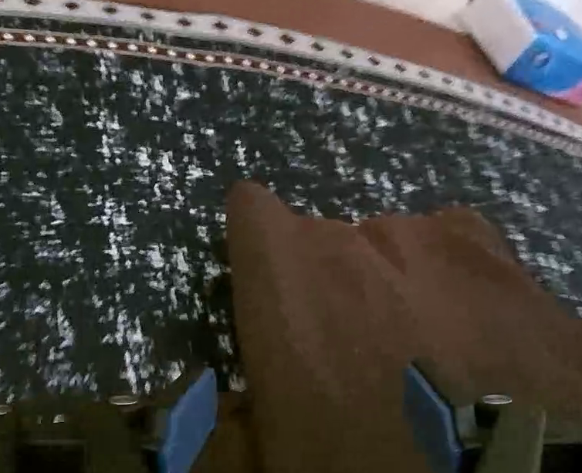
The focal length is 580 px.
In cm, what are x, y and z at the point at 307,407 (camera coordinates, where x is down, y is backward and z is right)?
(6.1, -20.1, 0.6)

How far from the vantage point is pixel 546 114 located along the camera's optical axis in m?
0.47

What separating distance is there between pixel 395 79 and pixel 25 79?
24.2cm

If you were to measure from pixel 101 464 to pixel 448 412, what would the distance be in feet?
0.20

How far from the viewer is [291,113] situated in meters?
0.31

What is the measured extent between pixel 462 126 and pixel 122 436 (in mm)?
357

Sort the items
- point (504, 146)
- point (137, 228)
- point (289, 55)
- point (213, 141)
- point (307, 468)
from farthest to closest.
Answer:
point (504, 146)
point (289, 55)
point (213, 141)
point (137, 228)
point (307, 468)

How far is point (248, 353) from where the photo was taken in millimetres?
212

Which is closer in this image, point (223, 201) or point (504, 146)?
point (223, 201)

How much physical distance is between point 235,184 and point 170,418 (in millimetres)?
176

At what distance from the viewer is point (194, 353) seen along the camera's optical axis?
0.710 feet

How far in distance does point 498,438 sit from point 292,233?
175 millimetres

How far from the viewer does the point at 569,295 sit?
347 millimetres

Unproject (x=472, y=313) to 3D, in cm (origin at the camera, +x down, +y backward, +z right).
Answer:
(3.7, -26.8, 8.7)

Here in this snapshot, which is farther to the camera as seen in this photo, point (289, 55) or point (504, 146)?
point (504, 146)

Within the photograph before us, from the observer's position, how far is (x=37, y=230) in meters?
0.21

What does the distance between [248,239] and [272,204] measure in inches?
1.00

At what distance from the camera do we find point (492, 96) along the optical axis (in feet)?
1.45

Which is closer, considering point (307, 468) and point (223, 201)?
point (307, 468)

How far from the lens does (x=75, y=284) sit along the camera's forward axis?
208 millimetres

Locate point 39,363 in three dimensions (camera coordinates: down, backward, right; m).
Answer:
(0.044, -0.187, -0.088)

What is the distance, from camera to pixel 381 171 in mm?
323

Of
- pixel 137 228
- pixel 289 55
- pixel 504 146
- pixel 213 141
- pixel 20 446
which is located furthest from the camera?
pixel 504 146
